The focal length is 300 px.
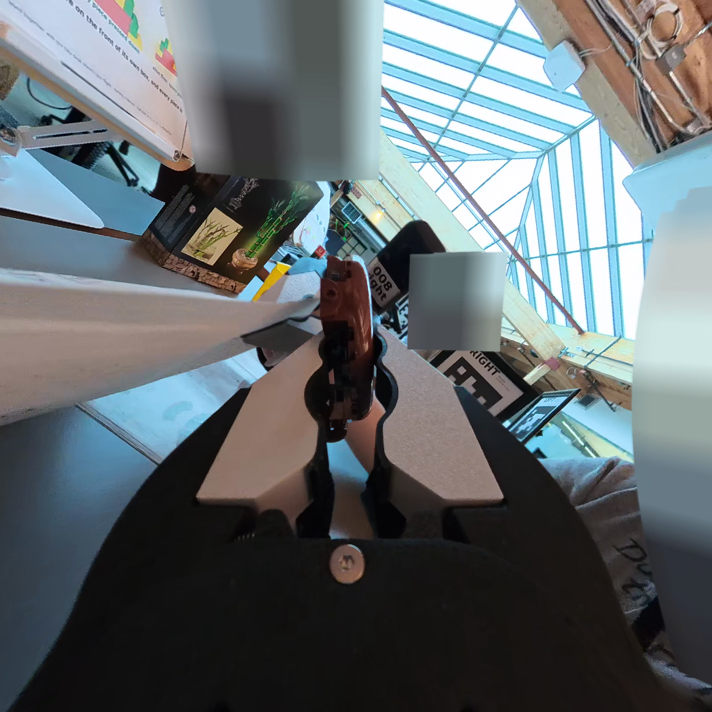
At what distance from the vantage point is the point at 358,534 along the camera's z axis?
0.331 meters

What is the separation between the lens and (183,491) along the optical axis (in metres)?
0.066

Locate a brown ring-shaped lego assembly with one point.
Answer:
[346,339]

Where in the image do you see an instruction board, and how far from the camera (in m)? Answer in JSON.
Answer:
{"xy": [100, 69], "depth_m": 0.262}

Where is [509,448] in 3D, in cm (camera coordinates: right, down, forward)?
(3.8, 2.3, 7.5)

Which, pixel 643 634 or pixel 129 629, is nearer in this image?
pixel 129 629

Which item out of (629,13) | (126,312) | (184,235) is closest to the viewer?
(126,312)

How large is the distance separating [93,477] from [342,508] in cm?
24.3

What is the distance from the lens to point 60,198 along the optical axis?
0.362m

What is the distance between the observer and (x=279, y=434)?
79mm

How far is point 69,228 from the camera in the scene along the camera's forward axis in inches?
13.29

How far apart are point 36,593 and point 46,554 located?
0.053ft

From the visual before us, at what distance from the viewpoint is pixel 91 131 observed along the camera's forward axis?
342 mm

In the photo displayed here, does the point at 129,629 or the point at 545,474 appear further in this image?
the point at 545,474

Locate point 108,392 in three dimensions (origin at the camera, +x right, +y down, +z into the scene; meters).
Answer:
(-0.112, 0.017, 0.135)

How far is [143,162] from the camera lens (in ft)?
9.580

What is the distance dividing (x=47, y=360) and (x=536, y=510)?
140 mm

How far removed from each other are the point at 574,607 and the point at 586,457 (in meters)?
0.483

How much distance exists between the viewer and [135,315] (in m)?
0.098
